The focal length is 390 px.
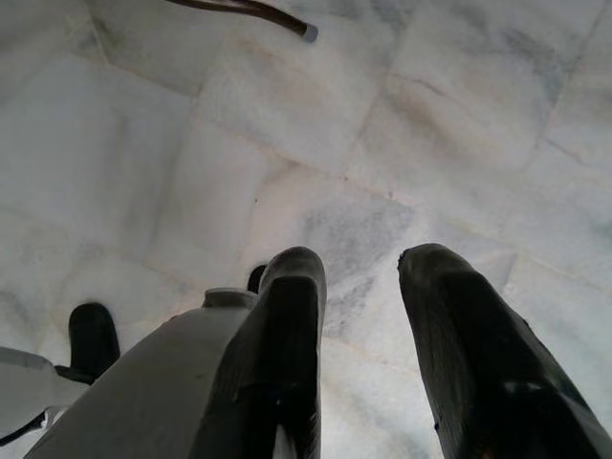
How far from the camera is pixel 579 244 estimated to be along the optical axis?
682mm

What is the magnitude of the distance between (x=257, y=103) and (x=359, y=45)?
0.207 metres

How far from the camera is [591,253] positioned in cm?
68.2

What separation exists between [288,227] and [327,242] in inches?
2.85

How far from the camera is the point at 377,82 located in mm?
683

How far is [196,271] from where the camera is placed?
666 mm

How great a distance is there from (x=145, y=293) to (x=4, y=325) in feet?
0.820

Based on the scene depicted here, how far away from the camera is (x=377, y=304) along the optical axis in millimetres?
665

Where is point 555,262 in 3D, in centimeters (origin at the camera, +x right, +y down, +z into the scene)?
(43.2, 6.6, 67.9)

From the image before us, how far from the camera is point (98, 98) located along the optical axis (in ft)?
2.235

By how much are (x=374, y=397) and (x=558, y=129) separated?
1.867ft

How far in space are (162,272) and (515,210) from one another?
624mm

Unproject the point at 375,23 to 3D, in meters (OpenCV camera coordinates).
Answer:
(0.119, -0.357, 0.687)

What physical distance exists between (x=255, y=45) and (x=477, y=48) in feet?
1.294

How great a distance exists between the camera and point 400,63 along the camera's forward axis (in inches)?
26.98

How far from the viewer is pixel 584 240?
682 millimetres

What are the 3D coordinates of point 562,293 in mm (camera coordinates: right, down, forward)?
(445, 120, 677)

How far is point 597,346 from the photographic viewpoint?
0.676 metres
